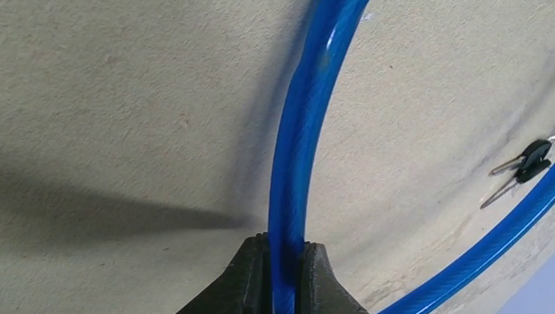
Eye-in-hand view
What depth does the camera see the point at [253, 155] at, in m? 0.14m.
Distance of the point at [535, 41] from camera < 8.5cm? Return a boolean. False
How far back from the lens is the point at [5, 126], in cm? 9cm.
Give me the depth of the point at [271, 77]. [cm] 12cm.
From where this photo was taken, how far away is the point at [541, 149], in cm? 27cm.
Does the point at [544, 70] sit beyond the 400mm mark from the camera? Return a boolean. False
